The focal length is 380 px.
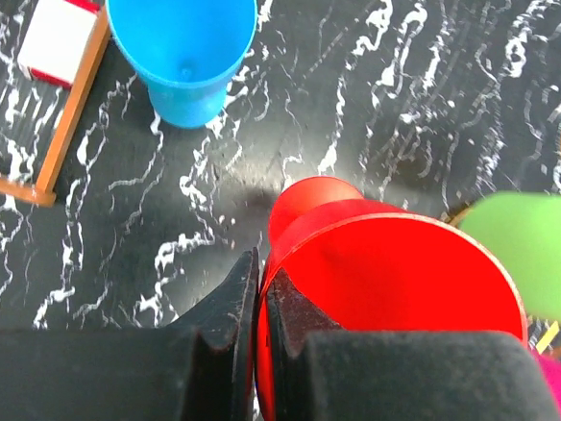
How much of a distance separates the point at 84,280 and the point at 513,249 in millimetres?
353

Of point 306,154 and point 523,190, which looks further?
point 523,190

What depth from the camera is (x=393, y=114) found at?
0.409 metres

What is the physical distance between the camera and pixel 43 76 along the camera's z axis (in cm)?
32.5

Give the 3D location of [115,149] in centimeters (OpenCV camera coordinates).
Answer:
(-15.7, -5.8, 35.3)

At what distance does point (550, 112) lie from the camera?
1.475 feet

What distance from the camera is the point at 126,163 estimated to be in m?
0.355

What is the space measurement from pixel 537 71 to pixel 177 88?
0.434 meters

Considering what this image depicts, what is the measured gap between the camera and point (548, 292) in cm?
20.8

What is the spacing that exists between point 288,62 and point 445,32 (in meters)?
0.181

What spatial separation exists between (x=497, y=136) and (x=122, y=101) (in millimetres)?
406

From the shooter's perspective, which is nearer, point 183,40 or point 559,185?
point 183,40

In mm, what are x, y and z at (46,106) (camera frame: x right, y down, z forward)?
(-216, -96, 338)

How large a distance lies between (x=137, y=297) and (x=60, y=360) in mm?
361

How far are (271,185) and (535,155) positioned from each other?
31.6cm

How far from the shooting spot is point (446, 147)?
423 millimetres

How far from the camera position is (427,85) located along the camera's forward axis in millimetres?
416

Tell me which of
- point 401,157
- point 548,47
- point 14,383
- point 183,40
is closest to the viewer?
point 14,383

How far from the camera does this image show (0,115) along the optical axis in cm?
33.0

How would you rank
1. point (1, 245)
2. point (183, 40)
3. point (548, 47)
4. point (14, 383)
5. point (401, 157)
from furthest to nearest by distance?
point (548, 47) → point (401, 157) → point (1, 245) → point (183, 40) → point (14, 383)

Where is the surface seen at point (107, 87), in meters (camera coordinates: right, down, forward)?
(-0.164, -0.115, 0.349)

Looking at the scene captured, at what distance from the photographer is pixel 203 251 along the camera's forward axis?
374 mm
